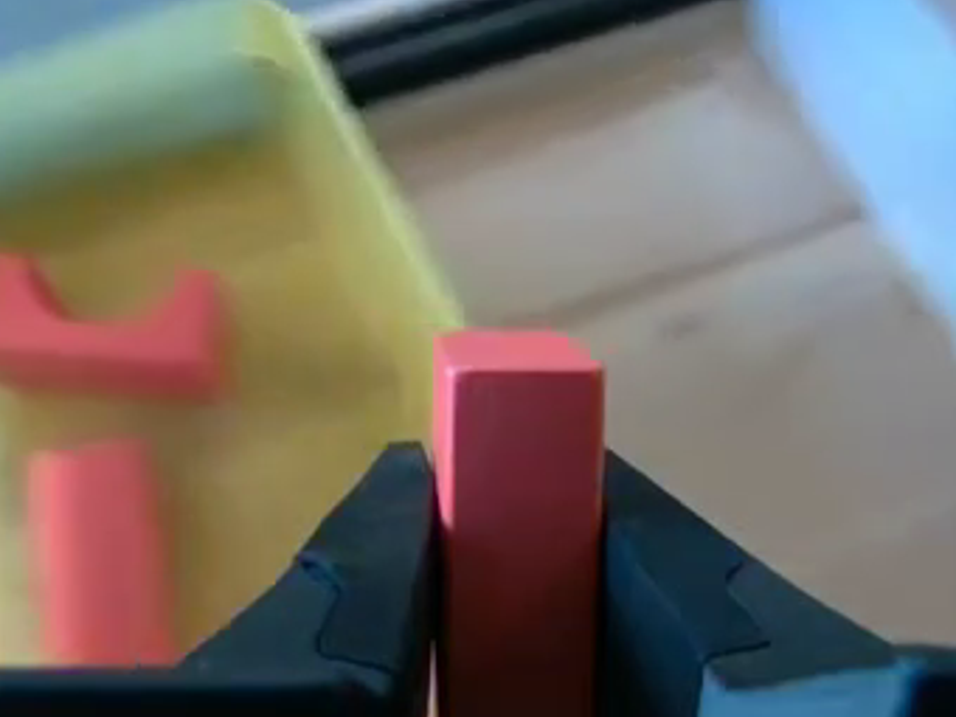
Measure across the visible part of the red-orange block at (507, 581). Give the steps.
Real size ~ 1.4 cm
Edges: (440, 579), (597, 585)
Size in pixels = sqrt((597 - 440)**2 + (585 - 579)**2) = 157 px
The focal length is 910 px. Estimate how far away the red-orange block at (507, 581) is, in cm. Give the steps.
Distance from the camera = focal length * real size / size in pixels = 910 * 1.4 / 157 = 8.1 cm
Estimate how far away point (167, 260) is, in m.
0.28
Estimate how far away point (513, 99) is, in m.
0.31
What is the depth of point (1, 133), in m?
0.24
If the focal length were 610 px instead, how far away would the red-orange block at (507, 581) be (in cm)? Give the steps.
Distance from the camera = focal length * real size / size in pixels = 610 * 1.4 / 157 = 5.4 cm
